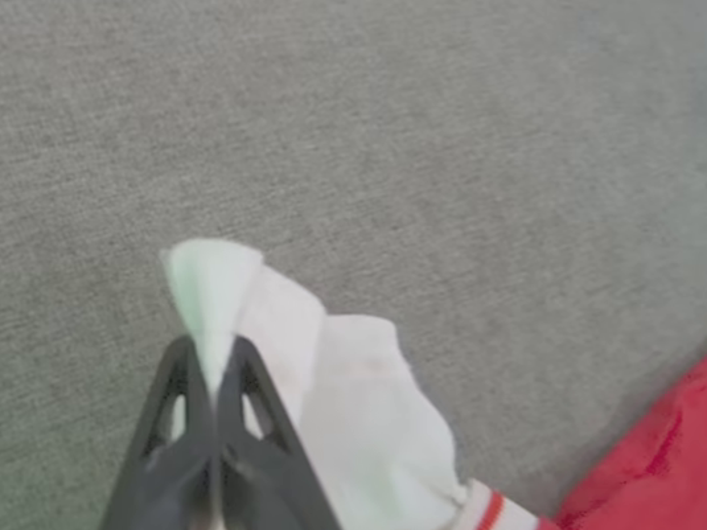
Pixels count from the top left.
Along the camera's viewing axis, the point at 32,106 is 0.164 m out.
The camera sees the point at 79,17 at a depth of 0.179 m.
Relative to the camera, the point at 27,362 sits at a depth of 0.140 m.
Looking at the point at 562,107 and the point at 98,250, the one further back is the point at 562,107.
